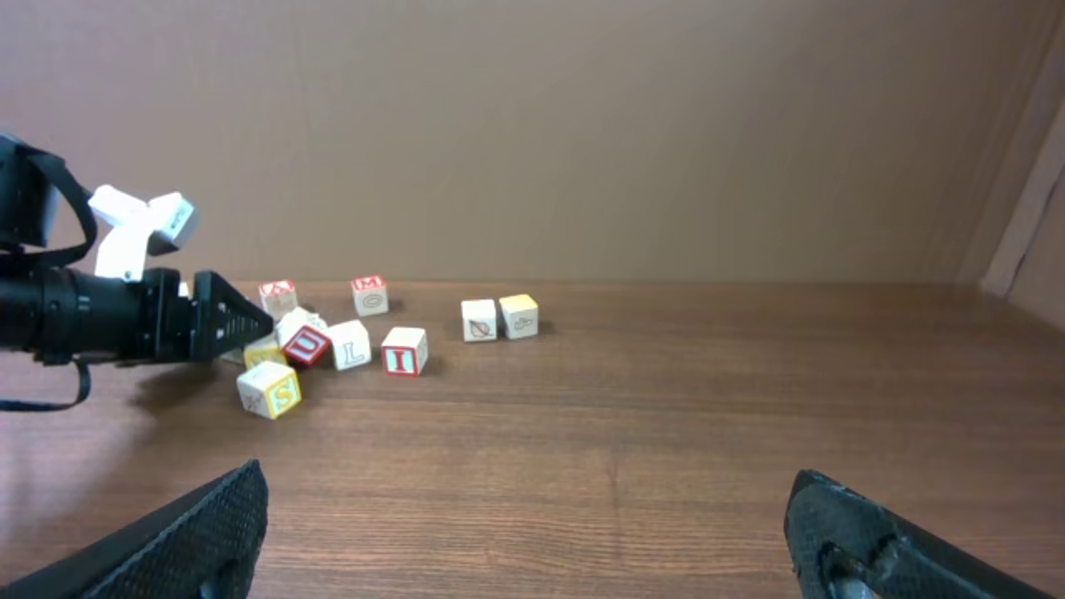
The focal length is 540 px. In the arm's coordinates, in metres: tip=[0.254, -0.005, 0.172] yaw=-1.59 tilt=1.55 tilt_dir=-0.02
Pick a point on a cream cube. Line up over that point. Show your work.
Cream cube: pixel (478, 308)
Going straight down, the gripper lands: below the picture
Gap right in the picture: about -0.047 m
Gap up in the picture: about 0.380 m
Picture right, in the arm's axes = (cos(yaw), sin(yaw)) = (cos(-1.59), sin(-1.59)) = (-0.019, -1.000)
Picture up, in the arm's axes = (-sin(yaw), cos(yaw)) = (1.000, -0.019)
Move = gap right * picture right + gap up * picture up = -0.047 * (-0.019, -1.000) + 0.380 * (1.000, -0.019) = (0.381, 0.040) m
New position = tip + move = (0.254, -0.005) + (0.381, 0.040) = (0.635, 0.035) m
Distance to move = sqrt(0.381^2 + 0.040^2) = 0.383 m
Lined up before the move (within 0.02 m)? 0.383 >= 0.02, so no
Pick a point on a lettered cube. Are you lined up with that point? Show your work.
Lettered cube: pixel (268, 385)
Going straight down, the gripper lands: below the picture
Gap right in the picture: about -0.189 m
Gap up in the picture: about 0.253 m
Picture right, in the arm's axes = (cos(yaw), sin(yaw)) = (cos(-1.59), sin(-1.59)) = (-0.019, -1.000)
Picture up, in the arm's axes = (-sin(yaw), cos(yaw)) = (1.000, -0.019)
Move = gap right * picture right + gap up * picture up = -0.189 * (-0.019, -1.000) + 0.253 * (1.000, -0.019) = (0.257, 0.184) m
New position = tip + move = (0.254, -0.005) + (0.257, 0.184) = (0.511, 0.179) m
Distance to move = sqrt(0.257^2 + 0.184^2) = 0.316 m
Lined up (within 0.02 m)? 0.316 >= 0.02, so no
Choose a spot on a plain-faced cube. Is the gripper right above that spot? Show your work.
Plain-faced cube: pixel (520, 308)
Going straight down, the gripper lands: below the picture
Gap right in the picture: about -0.008 m
Gap up in the picture: about 0.382 m
Picture right, in the arm's axes = (cos(yaw), sin(yaw)) = (cos(-1.59), sin(-1.59)) = (-0.019, -1.000)
Picture up, in the arm's axes = (-sin(yaw), cos(yaw)) = (1.000, -0.019)
Move = gap right * picture right + gap up * picture up = -0.008 * (-0.019, -1.000) + 0.382 * (1.000, -0.019) = (0.382, 0.001) m
New position = tip + move = (0.254, -0.005) + (0.382, 0.001) = (0.636, -0.004) m
Distance to move = sqrt(0.382^2 + 0.001^2) = 0.382 m
Lined up (within 0.02 m)? 0.382 >= 0.02, so no
